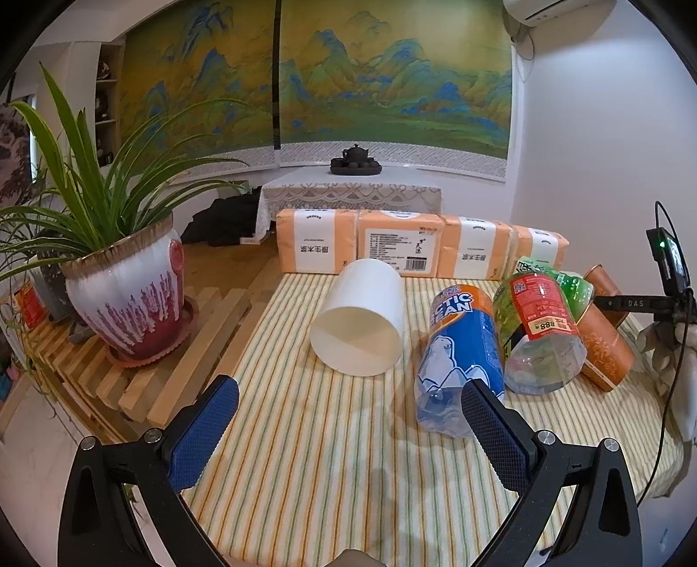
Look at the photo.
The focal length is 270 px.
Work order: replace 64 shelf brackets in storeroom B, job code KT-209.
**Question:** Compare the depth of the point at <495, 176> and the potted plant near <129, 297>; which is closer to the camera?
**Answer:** potted plant near <129, 297>

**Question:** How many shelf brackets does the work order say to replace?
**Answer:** 64 brackets

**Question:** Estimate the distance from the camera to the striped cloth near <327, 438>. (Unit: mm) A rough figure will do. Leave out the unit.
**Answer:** 177

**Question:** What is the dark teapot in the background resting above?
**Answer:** A table with a lace cloth

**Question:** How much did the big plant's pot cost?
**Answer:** The photo can't tell me that.

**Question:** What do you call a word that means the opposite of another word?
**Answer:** An antonym

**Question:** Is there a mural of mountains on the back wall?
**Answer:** Yes, the back wall shows a landscape of blue and green mountains.

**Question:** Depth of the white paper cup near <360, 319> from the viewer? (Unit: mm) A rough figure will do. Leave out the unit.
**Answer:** 203

